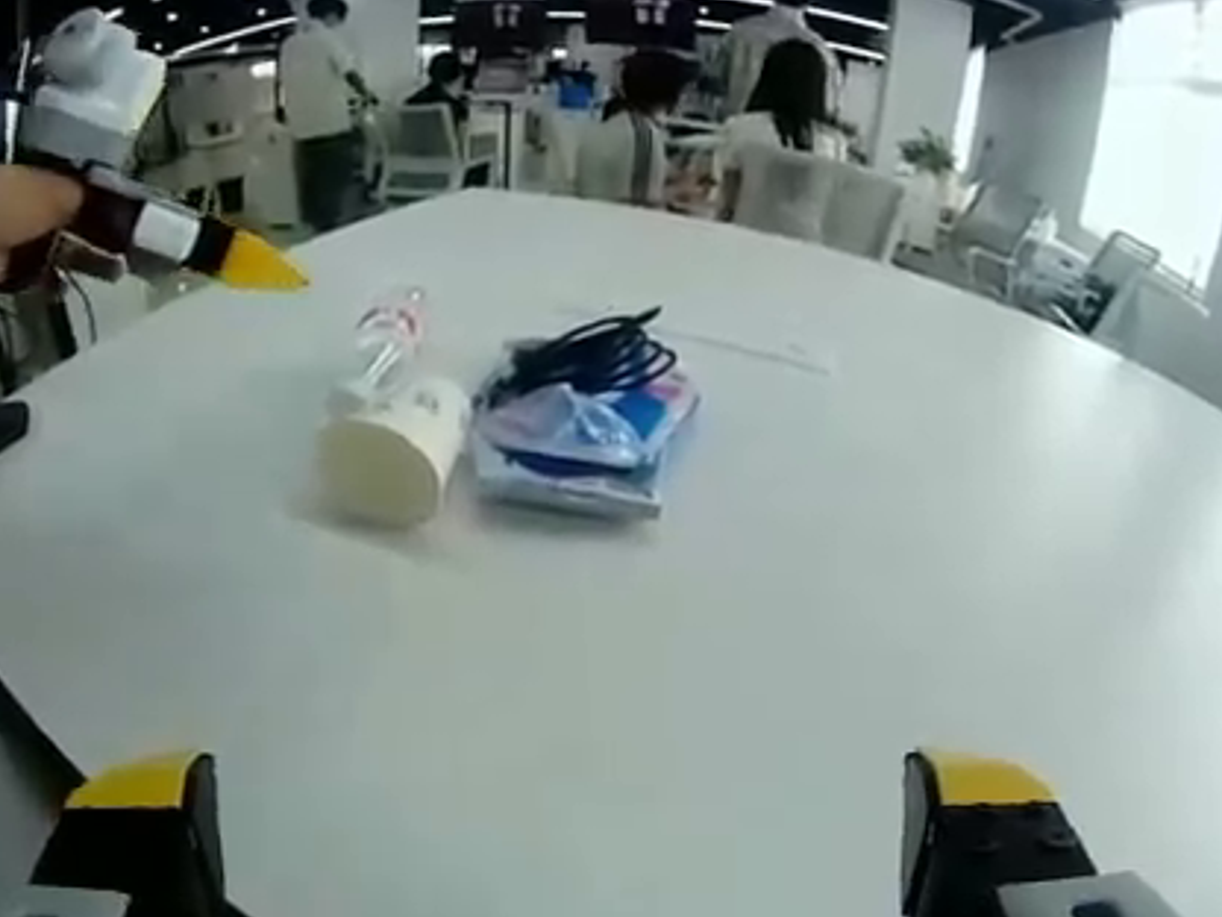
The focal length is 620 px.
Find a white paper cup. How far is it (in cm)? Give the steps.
Location: (389, 459)
Edge pixels: (318, 454), (459, 454)
Span in the image = 459 - 318 = 141 px
True span: about 7.8 cm
Distance from the camera = focal length * true span / span in the image = 620 * 7.8 / 141 = 34.3 cm
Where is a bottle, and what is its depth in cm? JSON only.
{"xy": [389, 330], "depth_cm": 43.0}
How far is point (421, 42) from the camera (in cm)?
446.0
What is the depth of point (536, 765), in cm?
22.3
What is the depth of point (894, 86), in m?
3.860
